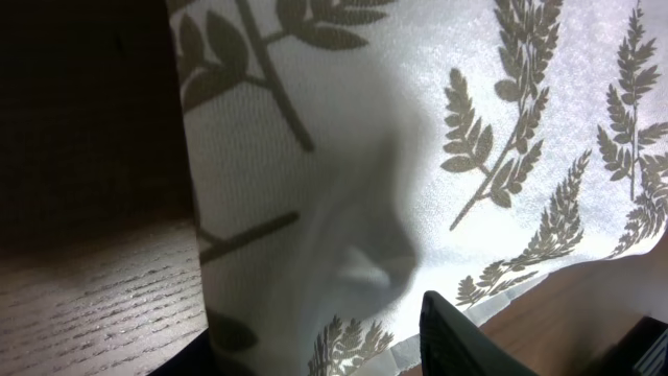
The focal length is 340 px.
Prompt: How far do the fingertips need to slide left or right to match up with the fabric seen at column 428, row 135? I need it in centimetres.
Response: 3.3 centimetres right

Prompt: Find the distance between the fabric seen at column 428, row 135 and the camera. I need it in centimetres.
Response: 11.9 centimetres

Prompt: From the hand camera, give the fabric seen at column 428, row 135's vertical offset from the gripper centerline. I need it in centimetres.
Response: 3.7 centimetres up

